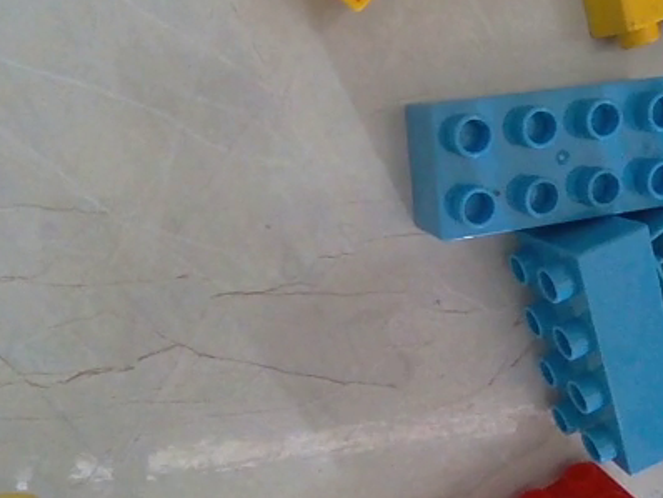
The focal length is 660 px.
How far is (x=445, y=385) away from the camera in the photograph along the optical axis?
7.11 inches

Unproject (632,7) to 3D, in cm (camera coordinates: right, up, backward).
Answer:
(7.1, 5.7, -15.3)

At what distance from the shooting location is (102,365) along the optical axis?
161 mm

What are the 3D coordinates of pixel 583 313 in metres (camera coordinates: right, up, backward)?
(0.060, -0.015, -0.152)

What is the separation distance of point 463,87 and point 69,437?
0.432 feet

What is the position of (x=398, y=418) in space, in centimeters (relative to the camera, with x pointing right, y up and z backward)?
(1.9, -4.7, -18.0)

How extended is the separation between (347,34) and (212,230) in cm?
5.7

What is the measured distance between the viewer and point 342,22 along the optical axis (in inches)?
6.13

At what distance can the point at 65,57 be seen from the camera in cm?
14.6

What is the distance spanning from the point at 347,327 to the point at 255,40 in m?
0.07

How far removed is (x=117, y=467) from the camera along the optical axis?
6.58 inches

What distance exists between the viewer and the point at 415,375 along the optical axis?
17.8 cm

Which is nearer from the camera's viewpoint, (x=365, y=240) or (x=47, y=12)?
(x=47, y=12)

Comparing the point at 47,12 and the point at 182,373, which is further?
the point at 182,373

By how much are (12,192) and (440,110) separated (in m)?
0.10

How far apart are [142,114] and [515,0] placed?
0.09 meters

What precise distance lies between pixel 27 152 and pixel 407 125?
0.09 meters

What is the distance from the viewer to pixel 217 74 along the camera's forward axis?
0.15m

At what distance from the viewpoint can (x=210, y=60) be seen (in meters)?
0.15

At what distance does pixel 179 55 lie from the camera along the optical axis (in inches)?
5.92
